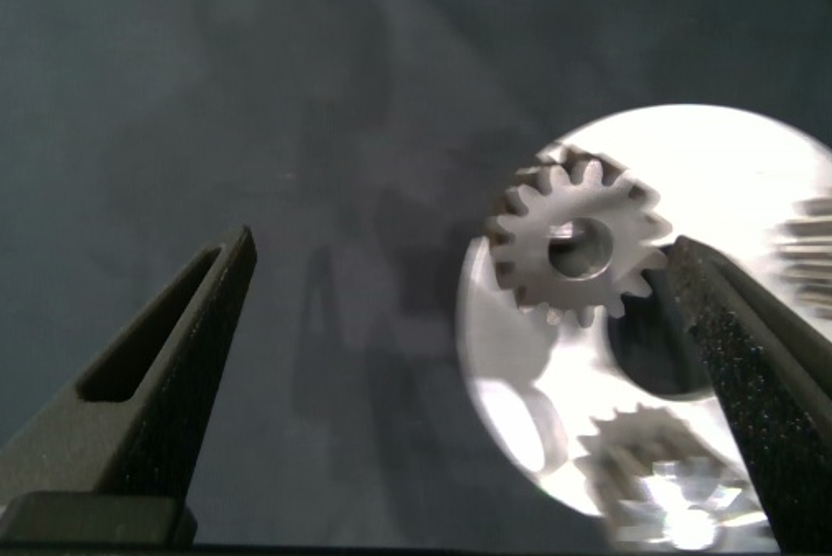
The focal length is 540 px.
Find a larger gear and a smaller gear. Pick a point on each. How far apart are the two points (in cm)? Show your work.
Larger gear: at (575, 226), depth ≈ 12.4 cm
Smaller gear: at (677, 504), depth ≈ 15.4 cm
Gap across the image ≈ 8.7 cm
Depth gap = 15.4 - 12.4 = 3.0 cm
Straight-line distance = sqrt(gap across the image^2 + depth gap^2) = sqrt(8.7^2 + 3.0^2) = 9.2 cm
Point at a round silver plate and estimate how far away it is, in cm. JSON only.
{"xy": [730, 164], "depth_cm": 17.4}
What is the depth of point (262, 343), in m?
0.190
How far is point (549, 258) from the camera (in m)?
0.125
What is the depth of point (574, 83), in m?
0.180
